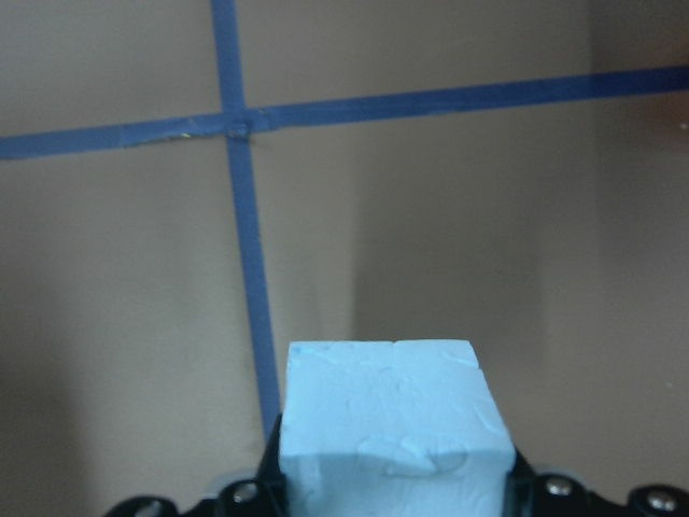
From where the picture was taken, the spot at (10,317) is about 0.220 m away.
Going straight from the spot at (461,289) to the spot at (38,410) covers 0.197 m.
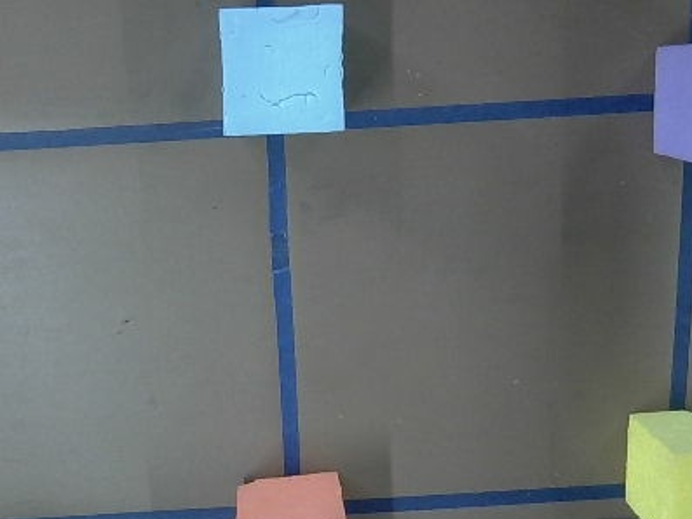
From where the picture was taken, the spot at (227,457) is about 0.494 m away.
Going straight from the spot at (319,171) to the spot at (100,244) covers 0.133 m.
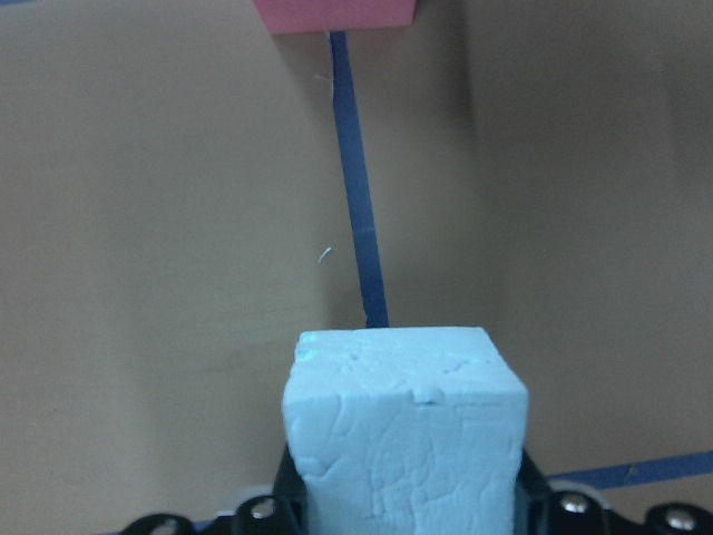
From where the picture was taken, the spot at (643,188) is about 0.218 m away.
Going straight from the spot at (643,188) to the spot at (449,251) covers 0.085 m.
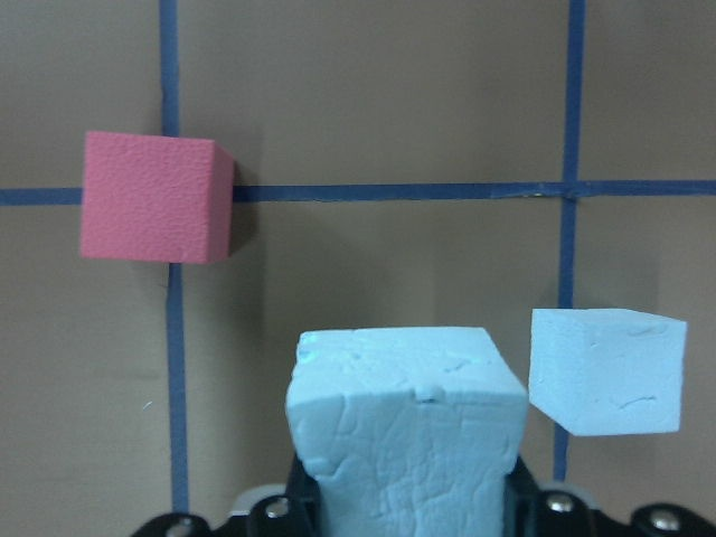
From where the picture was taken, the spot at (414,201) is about 0.321 m away.
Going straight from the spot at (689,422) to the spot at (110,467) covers 0.374 m.
